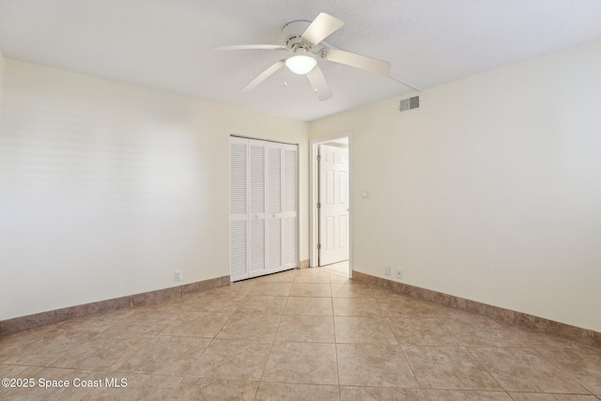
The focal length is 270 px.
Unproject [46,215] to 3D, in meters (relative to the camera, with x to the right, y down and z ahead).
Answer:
(-2.43, 0.14, 2.60)

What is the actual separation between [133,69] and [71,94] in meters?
0.69

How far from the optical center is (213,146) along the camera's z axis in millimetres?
3678

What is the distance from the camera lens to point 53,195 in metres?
2.62

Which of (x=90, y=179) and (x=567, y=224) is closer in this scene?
(x=567, y=224)

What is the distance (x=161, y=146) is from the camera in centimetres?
326

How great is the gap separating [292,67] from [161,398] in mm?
2309

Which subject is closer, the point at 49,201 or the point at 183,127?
the point at 49,201

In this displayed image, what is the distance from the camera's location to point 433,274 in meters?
3.18

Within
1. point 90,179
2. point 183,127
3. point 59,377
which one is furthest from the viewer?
point 183,127

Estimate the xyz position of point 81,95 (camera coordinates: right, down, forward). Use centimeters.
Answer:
(-224, -107, 277)

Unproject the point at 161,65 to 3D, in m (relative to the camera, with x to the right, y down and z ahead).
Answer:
(-1.33, -1.29, 2.58)

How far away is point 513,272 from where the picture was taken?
2.62m

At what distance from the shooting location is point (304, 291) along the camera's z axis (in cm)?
356

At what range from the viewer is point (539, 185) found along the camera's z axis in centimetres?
246

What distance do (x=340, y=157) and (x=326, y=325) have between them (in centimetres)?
319

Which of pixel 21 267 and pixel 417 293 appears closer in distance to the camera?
pixel 21 267

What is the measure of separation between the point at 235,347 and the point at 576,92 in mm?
3547

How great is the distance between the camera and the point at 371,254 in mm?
3818

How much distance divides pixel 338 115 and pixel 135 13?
2934mm

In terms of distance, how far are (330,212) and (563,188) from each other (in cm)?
307

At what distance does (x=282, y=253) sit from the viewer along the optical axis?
445 cm

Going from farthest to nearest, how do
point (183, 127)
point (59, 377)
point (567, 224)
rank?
point (183, 127) → point (567, 224) → point (59, 377)
